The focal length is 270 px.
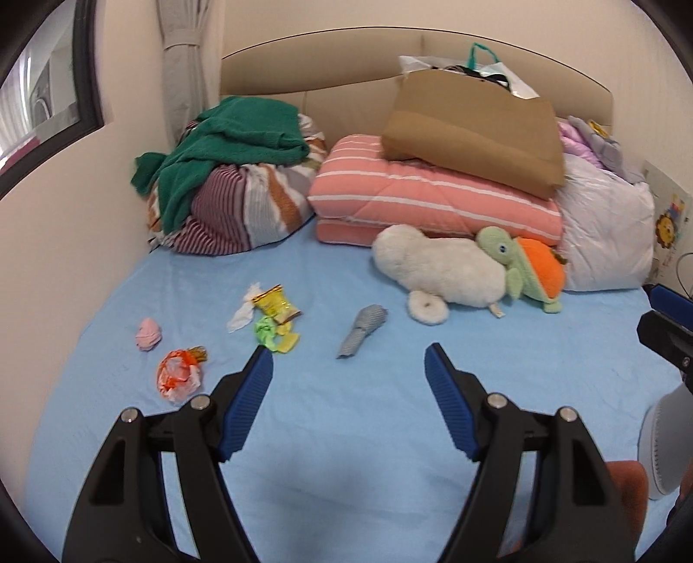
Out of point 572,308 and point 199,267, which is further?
point 199,267

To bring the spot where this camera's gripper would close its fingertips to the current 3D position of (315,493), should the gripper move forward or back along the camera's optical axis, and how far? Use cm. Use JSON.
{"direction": "forward", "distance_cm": 13.7}

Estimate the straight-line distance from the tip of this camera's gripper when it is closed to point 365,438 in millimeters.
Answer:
271

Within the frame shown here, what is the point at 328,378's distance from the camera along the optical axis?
403 mm

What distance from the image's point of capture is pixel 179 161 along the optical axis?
1.812 ft

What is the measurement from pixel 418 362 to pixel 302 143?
0.62 metres

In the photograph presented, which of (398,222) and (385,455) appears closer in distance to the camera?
(385,455)

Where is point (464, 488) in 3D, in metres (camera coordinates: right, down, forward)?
(0.158, 0.281, 0.252)

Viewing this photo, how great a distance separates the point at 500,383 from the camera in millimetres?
366

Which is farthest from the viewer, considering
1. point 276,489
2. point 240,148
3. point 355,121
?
point 355,121

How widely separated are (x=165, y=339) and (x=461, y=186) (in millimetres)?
714

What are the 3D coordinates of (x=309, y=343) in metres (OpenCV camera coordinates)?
(-0.069, 0.109, 0.454)

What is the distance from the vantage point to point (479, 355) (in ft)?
1.35

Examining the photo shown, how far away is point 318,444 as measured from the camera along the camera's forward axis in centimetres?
32.3

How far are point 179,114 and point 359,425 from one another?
1.08 metres

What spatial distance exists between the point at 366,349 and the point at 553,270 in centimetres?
42.2

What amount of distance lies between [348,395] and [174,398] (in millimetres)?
284

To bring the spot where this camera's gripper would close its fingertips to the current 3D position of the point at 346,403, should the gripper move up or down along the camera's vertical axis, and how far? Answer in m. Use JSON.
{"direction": "down", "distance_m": 0.148}

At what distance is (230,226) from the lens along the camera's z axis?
0.60m

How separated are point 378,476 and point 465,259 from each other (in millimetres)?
391

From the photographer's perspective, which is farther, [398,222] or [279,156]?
[279,156]

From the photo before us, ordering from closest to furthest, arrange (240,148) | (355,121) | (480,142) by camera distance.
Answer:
(480,142)
(240,148)
(355,121)

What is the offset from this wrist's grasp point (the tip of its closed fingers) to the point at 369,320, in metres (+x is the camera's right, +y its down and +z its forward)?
(0.036, 0.032, 0.323)

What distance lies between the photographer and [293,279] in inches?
22.93

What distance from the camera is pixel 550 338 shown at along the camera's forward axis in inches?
16.31

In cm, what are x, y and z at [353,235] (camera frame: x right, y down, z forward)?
(1.1, -10.9, 63.3)

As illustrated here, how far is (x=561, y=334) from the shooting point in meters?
0.42
